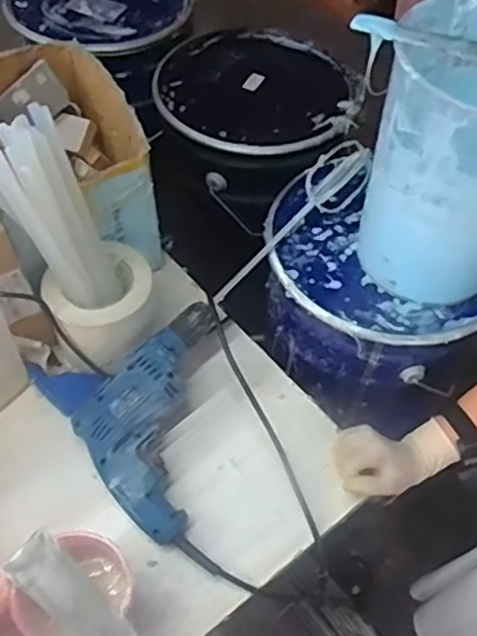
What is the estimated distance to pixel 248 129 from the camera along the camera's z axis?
925mm

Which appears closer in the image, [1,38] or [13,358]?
[13,358]

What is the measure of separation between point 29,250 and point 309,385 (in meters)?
0.38

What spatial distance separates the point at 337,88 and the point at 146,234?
37.3cm

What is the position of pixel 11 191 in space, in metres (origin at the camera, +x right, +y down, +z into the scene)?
(-0.216, -0.120, 0.633)

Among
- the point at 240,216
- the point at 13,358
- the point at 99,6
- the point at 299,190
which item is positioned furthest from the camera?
the point at 99,6

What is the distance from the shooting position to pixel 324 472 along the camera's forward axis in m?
0.70

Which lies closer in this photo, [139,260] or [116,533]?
[116,533]

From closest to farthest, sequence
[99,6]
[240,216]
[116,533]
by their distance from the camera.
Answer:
[116,533], [240,216], [99,6]

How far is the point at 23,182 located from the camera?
2.057 feet

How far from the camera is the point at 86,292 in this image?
2.534 ft

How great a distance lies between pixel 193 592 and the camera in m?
0.64

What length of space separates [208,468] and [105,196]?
31.9 cm

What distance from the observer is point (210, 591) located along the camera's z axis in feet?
2.09

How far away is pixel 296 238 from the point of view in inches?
31.76

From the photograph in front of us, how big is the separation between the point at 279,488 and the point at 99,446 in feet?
0.65

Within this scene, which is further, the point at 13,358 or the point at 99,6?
the point at 99,6

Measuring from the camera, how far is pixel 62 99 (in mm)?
856

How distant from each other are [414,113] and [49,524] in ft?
1.77

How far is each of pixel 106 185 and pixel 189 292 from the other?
0.16 metres

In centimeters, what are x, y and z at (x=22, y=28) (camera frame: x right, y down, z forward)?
(-33.1, -44.3, 103.3)

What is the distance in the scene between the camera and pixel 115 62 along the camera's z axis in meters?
1.01

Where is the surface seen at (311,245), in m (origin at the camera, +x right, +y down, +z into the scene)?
(0.088, -0.087, 0.799)
